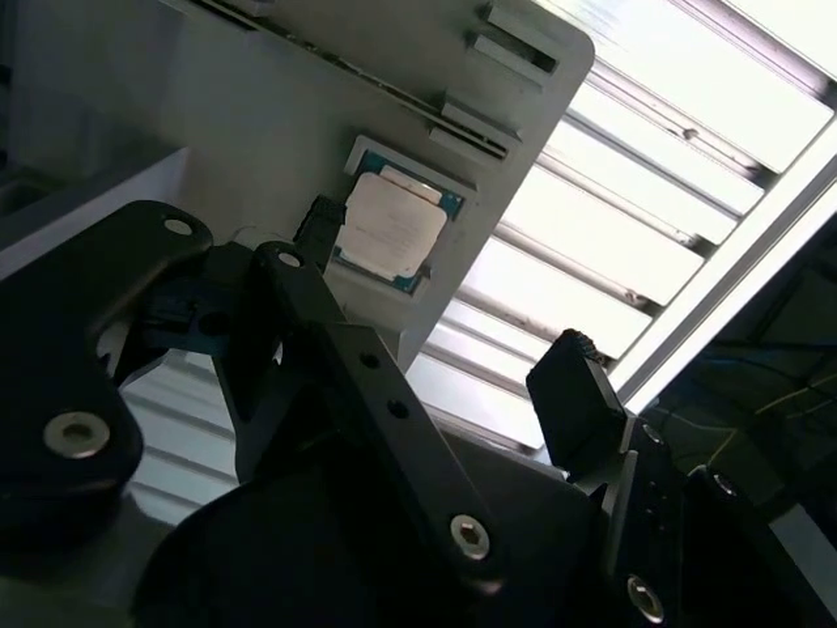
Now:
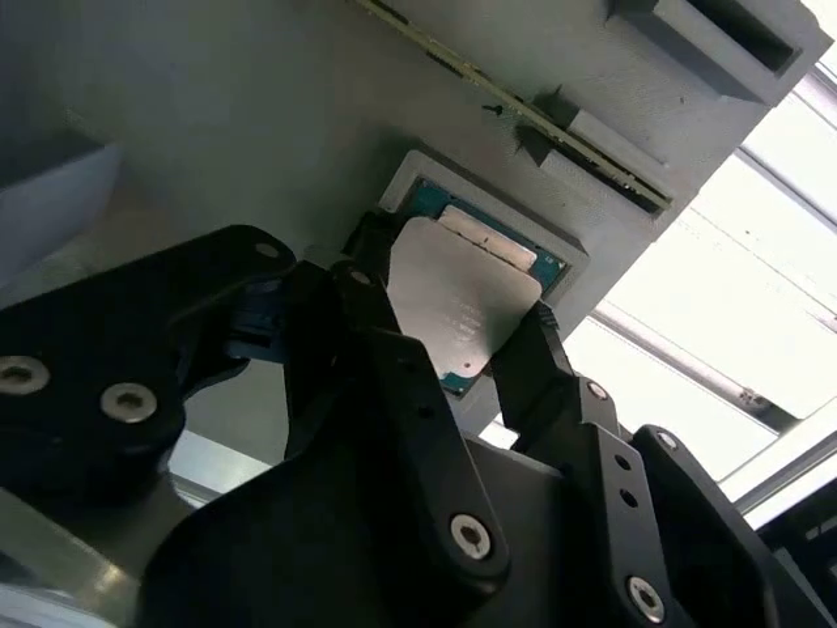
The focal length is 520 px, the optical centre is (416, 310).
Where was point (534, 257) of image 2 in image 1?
[440, 195]
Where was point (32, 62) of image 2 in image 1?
[137, 103]
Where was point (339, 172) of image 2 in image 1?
[319, 153]
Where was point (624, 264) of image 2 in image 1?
[507, 198]
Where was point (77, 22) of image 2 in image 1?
[163, 78]
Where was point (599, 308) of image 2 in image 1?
[500, 231]
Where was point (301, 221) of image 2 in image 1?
[299, 186]
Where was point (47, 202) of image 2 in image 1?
[153, 182]
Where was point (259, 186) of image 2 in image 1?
[272, 166]
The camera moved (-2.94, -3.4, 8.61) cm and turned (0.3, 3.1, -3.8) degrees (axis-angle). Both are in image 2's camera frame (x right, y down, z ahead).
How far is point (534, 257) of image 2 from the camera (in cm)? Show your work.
Same point in image 1: (440, 195)
Lens distortion: small
Without the rotation = (440, 195) rotated by (-0.3, -3.1, 3.8) degrees = (419, 199)
Parallax in x = 419 − 534 = -115 px
Pixels from centre = 419 − 416 = 3 px
Depth = (focal length × move right − pixels from centre × move ahead) / parallax = (520 × (-2.94) − 3 × 8.61) / (-115) = (-1528.8 − 25.83) / (-115) = -1554.63 / (-115) = 13.5 cm
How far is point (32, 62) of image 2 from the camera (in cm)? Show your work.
Same point in image 1: (137, 103)
Lens distortion: small
Without the rotation = (137, 103) rotated by (-0.3, -3.1, 3.8) degrees = (115, 80)
Parallax in x = 115 − 32 = 83 px
Pixels from centre = 115 − 416 = -301 px
Depth = (focal length × move right − pixels from centre × move ahead) / parallax = (520 × (-2.94) − (-301) × 8.61) / 83 = (-1528.8 − (-2591.61)) / 83 = 1062.81 / 83 = 12.8 cm
